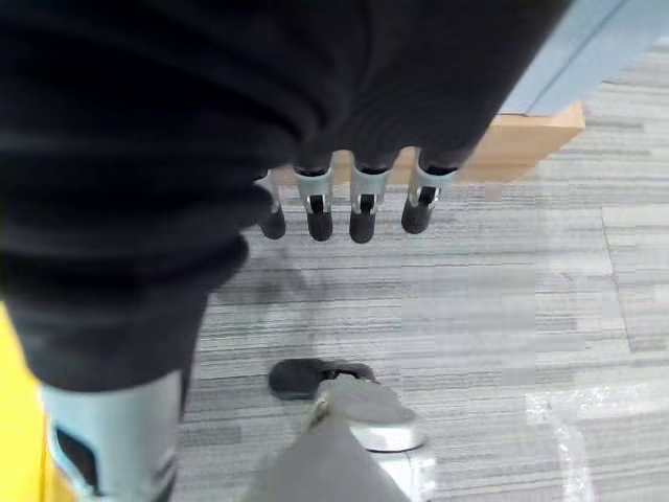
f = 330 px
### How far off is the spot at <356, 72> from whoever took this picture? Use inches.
It's roughly 2.7 inches from the lens.

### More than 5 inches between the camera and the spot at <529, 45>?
No.

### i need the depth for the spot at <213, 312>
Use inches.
Its depth is about 22.4 inches.

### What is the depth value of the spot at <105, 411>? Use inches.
I'd estimate 2.5 inches.

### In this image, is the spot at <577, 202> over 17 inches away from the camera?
Yes.

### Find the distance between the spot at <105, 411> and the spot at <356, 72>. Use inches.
Estimated: 3.3 inches.

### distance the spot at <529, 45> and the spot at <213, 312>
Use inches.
About 22.1 inches apart.

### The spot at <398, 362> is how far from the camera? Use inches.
I'd say 22.4 inches.

